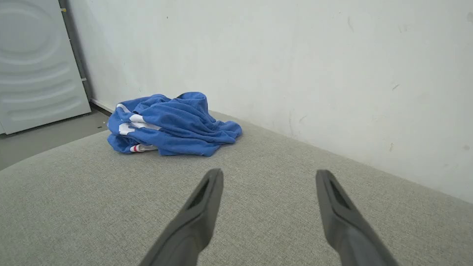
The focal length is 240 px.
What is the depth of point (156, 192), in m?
0.327
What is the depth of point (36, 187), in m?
0.350
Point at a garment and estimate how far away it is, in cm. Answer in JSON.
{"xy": [158, 123], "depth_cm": 39.1}
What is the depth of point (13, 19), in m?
1.074
